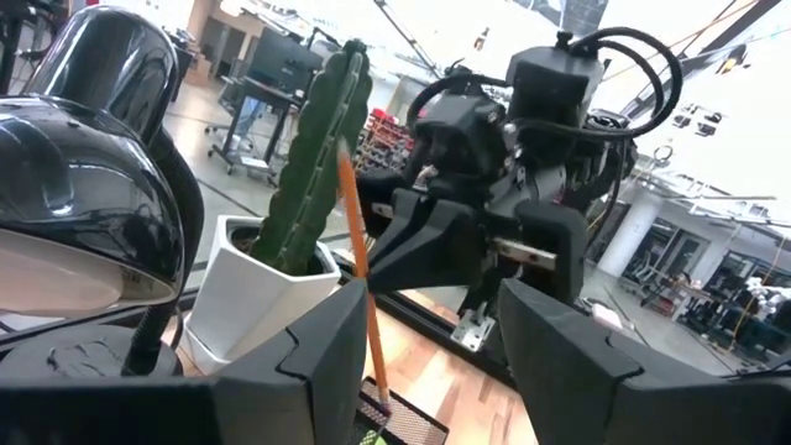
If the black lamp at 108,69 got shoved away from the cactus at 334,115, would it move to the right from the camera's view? No
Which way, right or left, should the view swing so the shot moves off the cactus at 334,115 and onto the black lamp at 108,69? Left
